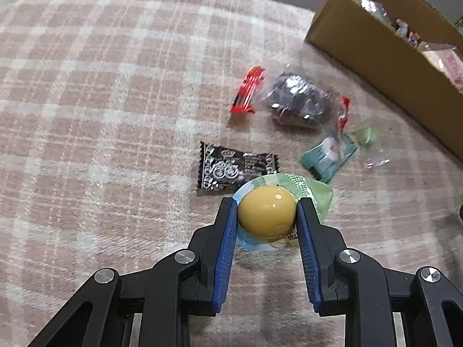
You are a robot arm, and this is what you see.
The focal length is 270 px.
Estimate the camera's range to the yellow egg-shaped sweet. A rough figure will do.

11 centimeters

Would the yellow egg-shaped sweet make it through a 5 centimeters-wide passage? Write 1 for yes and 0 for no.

1

